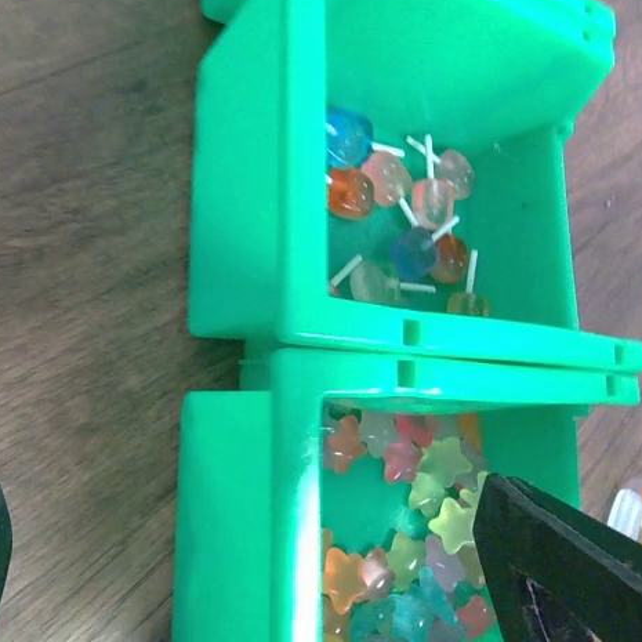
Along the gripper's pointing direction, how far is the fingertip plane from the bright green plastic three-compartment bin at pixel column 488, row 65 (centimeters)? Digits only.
14.5
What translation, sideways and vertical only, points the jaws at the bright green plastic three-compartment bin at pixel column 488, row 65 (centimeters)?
right: 9.0; up: 7.2
